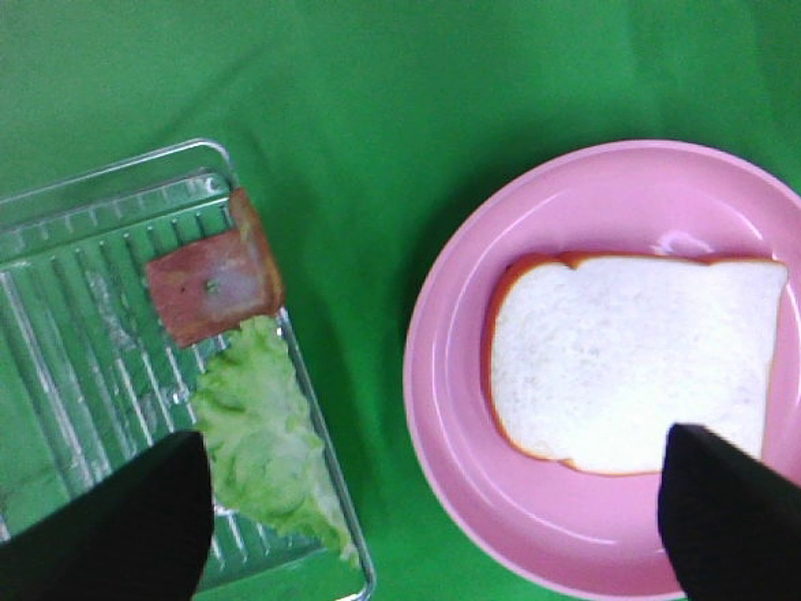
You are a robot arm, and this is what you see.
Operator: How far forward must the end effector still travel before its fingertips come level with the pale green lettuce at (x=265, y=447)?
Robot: The remaining forward travel before the fingers are even with the pale green lettuce at (x=265, y=447) is 0.164 meters.
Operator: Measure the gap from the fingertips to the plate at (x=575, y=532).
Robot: The plate at (x=575, y=532) is located 0.226 meters from the end effector's fingertips.
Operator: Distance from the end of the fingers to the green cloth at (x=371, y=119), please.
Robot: Measured at the fingertips, my distance to the green cloth at (x=371, y=119) is 0.219 meters.
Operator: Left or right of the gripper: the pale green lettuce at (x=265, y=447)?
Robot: From the hand's current position, the pale green lettuce at (x=265, y=447) is to the left.
